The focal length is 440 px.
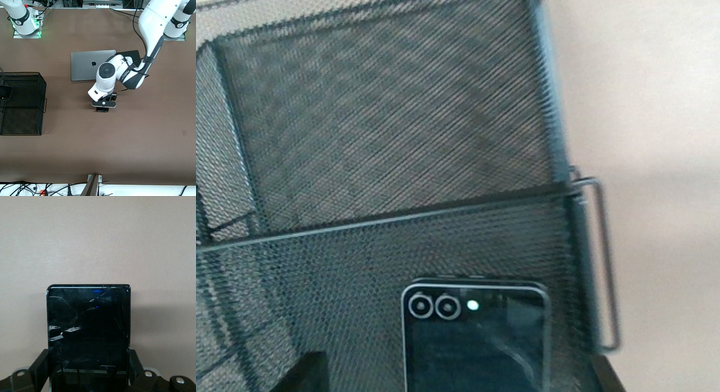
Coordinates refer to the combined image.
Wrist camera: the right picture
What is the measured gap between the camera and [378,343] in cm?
24.2

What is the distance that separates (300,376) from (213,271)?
0.19 meters

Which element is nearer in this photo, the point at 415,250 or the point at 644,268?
the point at 415,250

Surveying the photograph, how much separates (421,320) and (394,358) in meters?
0.05

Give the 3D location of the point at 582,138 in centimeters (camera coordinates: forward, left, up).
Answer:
(32.7, -9.5, 4.4)

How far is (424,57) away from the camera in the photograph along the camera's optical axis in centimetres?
33.0

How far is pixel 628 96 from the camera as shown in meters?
0.32

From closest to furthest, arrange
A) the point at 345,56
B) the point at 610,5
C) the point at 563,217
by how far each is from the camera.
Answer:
1. the point at 563,217
2. the point at 610,5
3. the point at 345,56

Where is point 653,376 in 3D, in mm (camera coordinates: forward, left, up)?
(353, -165, -154)

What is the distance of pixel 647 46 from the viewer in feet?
1.02

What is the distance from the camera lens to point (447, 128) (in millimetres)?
338

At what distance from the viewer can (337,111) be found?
346 mm

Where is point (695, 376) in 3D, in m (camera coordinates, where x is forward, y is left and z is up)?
(0.348, -0.200, -0.153)

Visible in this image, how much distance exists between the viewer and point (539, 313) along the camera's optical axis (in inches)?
8.13

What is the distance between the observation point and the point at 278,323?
294 mm

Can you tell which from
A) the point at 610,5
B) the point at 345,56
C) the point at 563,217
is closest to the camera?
the point at 563,217

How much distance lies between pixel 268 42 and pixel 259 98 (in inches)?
1.67

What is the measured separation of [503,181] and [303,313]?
6.76 inches

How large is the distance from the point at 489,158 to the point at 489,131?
0.78 inches

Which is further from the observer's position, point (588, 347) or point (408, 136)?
point (408, 136)

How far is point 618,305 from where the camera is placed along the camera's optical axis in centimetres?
34.6

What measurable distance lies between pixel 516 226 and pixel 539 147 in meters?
0.14

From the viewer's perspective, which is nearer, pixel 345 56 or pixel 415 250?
pixel 415 250
